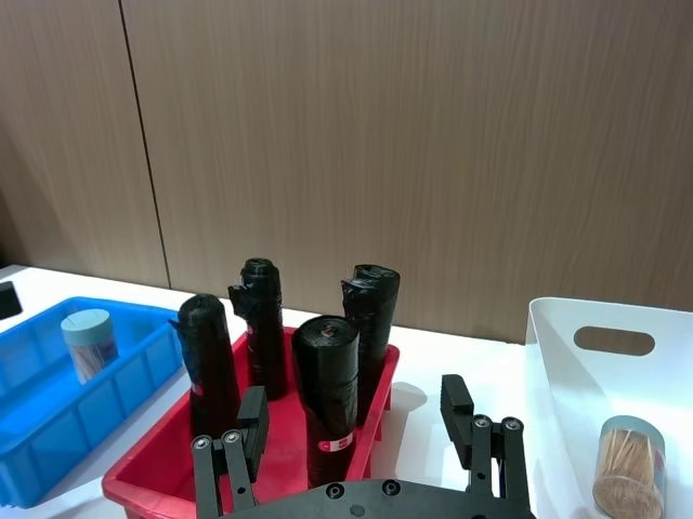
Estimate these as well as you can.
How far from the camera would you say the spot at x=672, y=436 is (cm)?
It's about 43.5 cm away.
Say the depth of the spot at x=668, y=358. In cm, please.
I'd estimate 45.3 cm.
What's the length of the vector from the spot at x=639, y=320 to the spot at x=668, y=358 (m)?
About 0.054 m apart.
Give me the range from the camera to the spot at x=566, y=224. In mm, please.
Roughly 523 mm from the viewpoint.
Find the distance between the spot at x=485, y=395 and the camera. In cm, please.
Roughly 49.8 cm.
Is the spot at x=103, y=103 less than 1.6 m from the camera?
Yes
